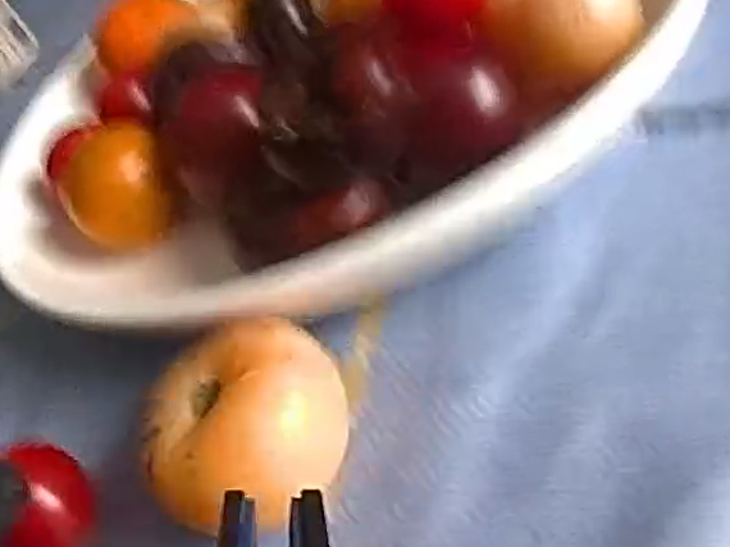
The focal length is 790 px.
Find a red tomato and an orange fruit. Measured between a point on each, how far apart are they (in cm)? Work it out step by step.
Red tomato: pixel (56, 498), depth ≈ 18.3 cm
Orange fruit: pixel (249, 434), depth ≈ 14.9 cm
Gap across the image ≈ 5.2 cm
Depth gap = 18.3 - 14.9 = 3.4 cm
Straight-line distance = √(gap across the image² + depth gap²) = √(5.2² + 3.4²) = 6.2 cm
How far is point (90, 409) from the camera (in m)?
0.228
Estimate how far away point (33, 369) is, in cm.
25.6
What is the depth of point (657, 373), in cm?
14.6
